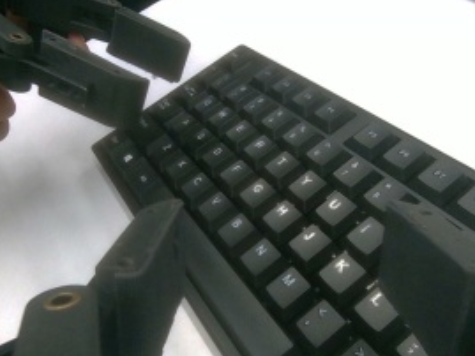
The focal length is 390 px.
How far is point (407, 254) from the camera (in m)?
0.09
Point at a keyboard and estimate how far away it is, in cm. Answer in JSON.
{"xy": [286, 168], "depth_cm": 18.6}
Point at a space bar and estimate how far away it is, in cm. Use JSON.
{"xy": [260, 339], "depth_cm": 14.2}
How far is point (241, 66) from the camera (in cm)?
25.9
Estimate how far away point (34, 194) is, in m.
0.26
